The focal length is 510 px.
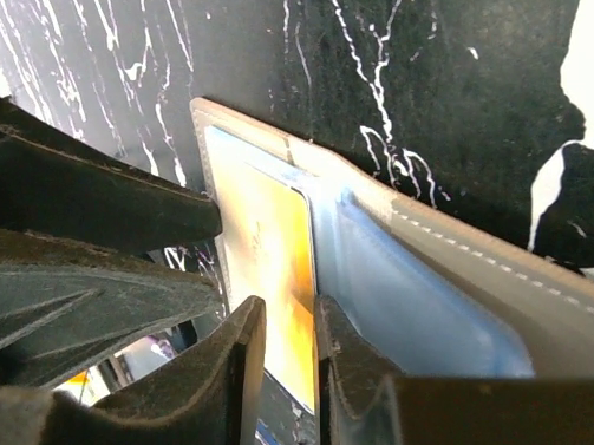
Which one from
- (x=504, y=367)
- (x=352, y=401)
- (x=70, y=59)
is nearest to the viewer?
(x=352, y=401)

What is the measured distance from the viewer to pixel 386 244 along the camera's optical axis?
0.365 ft

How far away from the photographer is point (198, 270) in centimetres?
25.8

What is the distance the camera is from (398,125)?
10.7 centimetres

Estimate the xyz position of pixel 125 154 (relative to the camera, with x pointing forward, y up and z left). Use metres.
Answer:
(0.283, 0.037, 0.093)

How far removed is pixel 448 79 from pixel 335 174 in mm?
40

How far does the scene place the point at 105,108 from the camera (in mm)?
278

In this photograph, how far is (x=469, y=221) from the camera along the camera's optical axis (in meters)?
0.102

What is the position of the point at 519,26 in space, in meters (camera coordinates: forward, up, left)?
(0.078, 0.030, -0.034)

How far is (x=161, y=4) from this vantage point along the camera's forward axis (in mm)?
174

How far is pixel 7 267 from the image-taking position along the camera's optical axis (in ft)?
0.424

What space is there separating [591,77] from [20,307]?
0.148m

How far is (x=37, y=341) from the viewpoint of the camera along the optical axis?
0.157 m

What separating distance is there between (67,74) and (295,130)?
23.3 cm

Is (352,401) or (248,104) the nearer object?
(352,401)

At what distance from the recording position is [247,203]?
0.550 feet

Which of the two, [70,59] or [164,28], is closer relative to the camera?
[164,28]

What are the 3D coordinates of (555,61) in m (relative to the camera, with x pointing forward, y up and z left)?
(0.075, 0.024, -0.038)

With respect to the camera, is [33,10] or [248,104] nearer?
[248,104]

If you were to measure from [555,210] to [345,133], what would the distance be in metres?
0.053

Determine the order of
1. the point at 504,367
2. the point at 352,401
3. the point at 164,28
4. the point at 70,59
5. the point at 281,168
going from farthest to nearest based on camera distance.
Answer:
the point at 70,59 → the point at 164,28 → the point at 281,168 → the point at 504,367 → the point at 352,401

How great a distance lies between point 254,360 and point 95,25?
182mm

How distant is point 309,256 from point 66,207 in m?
0.089
